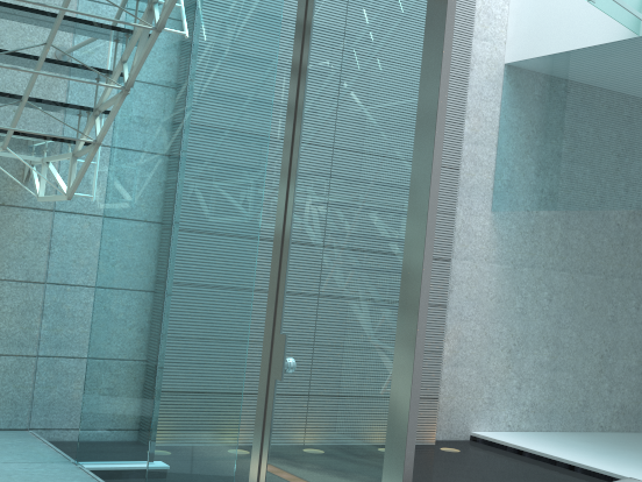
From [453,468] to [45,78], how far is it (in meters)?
3.22

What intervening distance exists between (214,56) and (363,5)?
1.12 metres

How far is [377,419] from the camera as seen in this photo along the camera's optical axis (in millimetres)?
2716

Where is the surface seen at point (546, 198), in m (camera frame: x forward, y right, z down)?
(6.83, 1.51, -0.28)

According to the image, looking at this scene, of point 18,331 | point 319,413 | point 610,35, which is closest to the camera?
point 319,413

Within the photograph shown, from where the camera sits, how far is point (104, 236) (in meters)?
4.97

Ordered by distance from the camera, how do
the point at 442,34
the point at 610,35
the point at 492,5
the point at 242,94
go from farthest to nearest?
the point at 492,5 > the point at 610,35 > the point at 242,94 > the point at 442,34

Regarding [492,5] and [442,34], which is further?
[492,5]

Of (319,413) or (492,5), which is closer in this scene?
(319,413)

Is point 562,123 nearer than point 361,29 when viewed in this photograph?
No

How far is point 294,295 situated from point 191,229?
0.94 m

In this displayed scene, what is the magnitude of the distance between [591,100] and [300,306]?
3.99 m

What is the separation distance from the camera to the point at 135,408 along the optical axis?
434 centimetres

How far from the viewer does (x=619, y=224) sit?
7951 mm

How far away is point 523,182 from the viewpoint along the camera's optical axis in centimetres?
705

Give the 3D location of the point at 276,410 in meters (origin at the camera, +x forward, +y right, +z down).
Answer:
(3.22, -0.14, 0.52)

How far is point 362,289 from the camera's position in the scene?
2849 mm

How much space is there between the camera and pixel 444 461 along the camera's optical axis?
6.29m

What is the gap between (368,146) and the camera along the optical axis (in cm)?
290

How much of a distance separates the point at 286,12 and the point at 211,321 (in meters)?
1.13

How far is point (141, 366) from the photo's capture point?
433 centimetres

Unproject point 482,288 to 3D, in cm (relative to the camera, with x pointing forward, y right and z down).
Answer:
(731, 115, 34)

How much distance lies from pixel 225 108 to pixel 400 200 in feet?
4.31
